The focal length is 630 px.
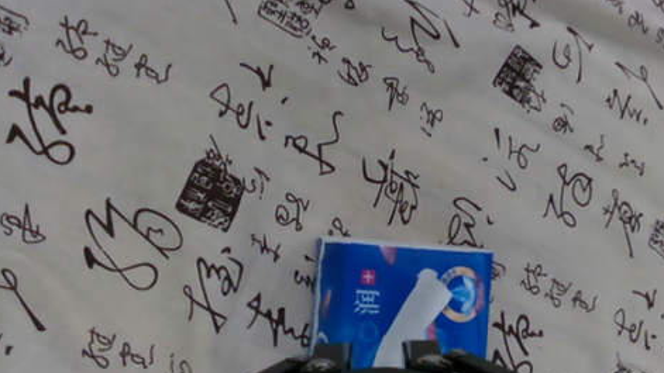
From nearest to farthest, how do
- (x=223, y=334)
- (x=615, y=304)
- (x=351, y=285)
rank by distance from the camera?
(x=351, y=285)
(x=223, y=334)
(x=615, y=304)

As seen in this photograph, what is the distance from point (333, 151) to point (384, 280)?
0.286 feet

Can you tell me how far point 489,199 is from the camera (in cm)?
40.6

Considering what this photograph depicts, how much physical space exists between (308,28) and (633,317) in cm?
29.8

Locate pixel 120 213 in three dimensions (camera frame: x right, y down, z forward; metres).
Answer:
(-0.109, 0.014, 0.340)

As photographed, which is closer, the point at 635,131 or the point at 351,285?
the point at 351,285

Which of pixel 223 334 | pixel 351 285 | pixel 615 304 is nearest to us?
pixel 351 285

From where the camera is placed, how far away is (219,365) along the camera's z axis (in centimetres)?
34.9

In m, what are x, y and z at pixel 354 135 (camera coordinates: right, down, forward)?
(0.013, -0.030, 0.380)

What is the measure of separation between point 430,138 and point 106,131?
18.7 cm

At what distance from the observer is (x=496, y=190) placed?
0.408 m

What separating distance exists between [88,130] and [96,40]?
0.047 meters

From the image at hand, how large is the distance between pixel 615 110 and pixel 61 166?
0.355 meters

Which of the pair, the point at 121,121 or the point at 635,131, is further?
the point at 635,131

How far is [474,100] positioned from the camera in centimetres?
40.6

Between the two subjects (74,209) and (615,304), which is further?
(615,304)

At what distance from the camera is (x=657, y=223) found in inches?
17.54

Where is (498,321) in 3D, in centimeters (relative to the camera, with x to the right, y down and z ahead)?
(10.8, 8.8, 40.5)

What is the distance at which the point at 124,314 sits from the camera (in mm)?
338

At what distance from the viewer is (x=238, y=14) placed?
363 mm

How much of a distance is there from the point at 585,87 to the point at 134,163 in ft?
0.979

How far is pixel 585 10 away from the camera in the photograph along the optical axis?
43.2 cm

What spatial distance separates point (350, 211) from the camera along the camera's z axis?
378 mm
